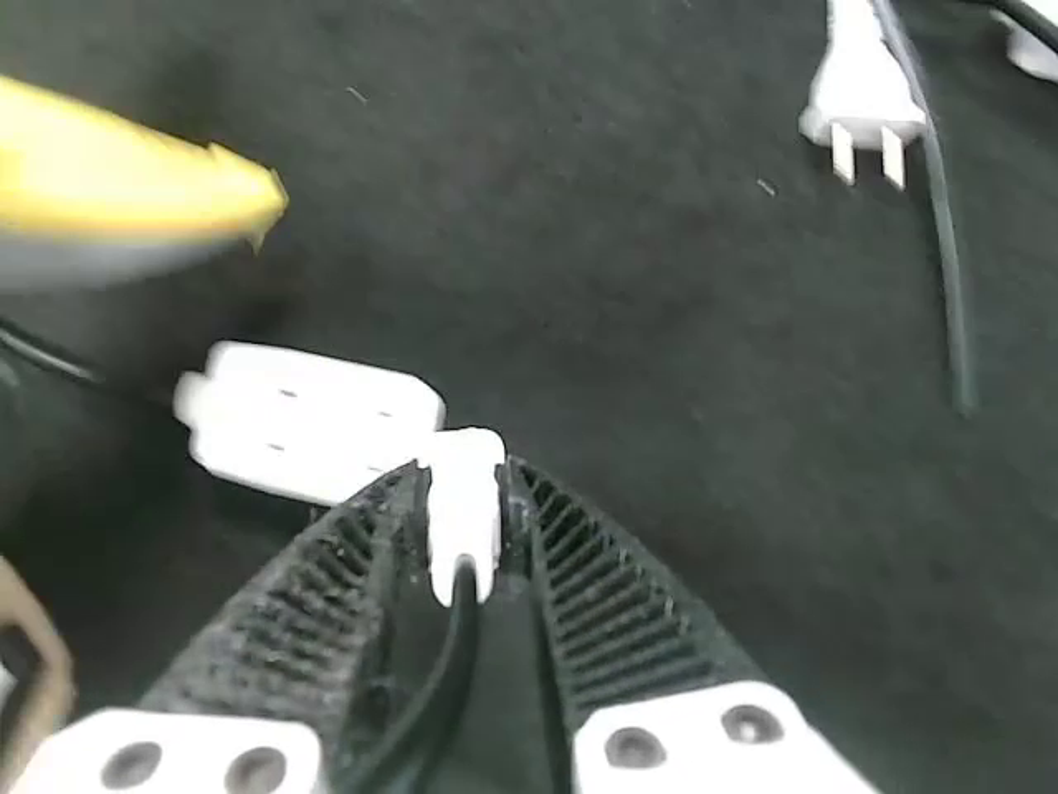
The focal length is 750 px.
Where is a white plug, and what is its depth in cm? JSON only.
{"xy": [862, 103], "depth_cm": 20.0}
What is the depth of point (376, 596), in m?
0.097
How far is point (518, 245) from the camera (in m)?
0.194
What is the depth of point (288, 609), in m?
0.093
